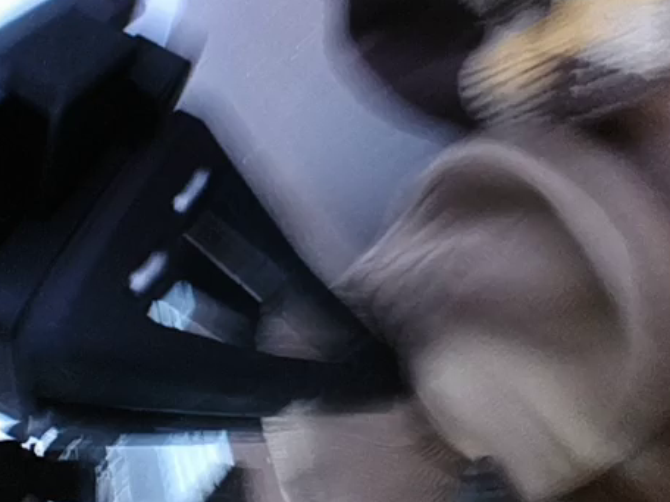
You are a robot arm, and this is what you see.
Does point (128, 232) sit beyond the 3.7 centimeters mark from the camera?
yes

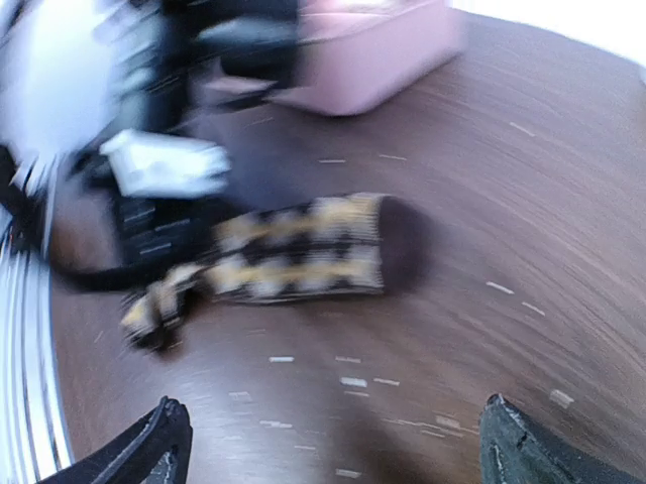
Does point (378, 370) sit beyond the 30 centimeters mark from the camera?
no

